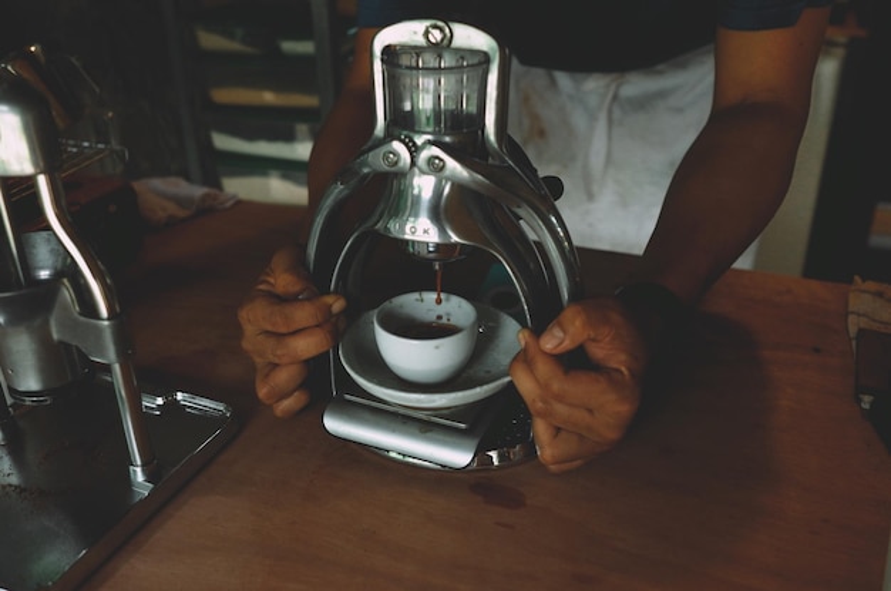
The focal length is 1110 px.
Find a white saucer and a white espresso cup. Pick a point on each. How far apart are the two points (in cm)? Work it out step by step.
White saucer: pixel (443, 393), depth ≈ 74.9 cm
White espresso cup: pixel (426, 335), depth ≈ 80.0 cm
Offset in the image plane ≈ 4.0 cm
Depth offset = 80.0 − 74.9 = 5.1 cm
Total distance = √(offset in the image plane² + depth offset²) = √(4.0² + 5.1²) = 6.5 cm
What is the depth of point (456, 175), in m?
0.703
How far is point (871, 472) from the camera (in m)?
0.777
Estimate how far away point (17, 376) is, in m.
0.705
